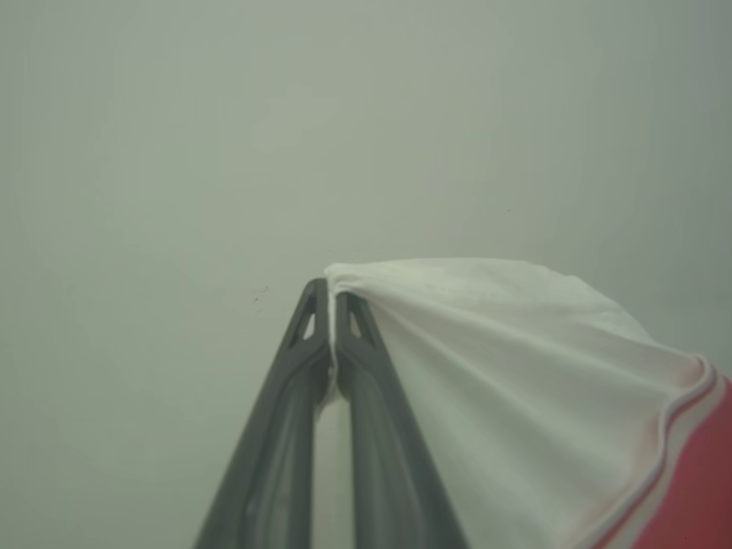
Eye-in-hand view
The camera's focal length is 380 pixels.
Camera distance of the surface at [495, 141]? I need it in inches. 20.6in
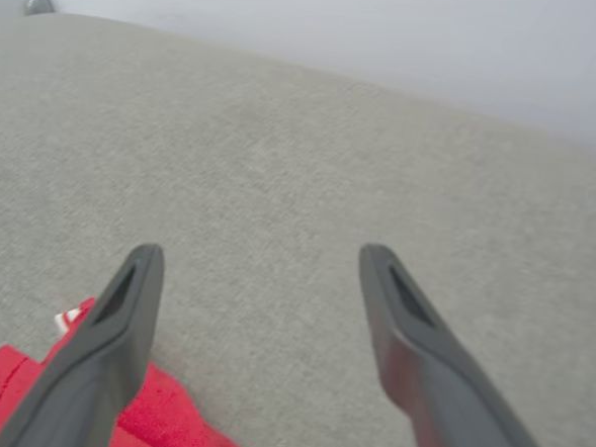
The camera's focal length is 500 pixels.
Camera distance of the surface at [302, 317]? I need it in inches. 10.4in
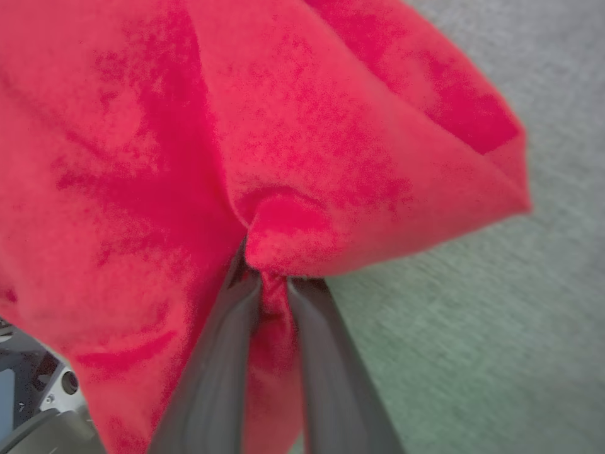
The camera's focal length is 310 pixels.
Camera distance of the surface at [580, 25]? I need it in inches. 3.2in
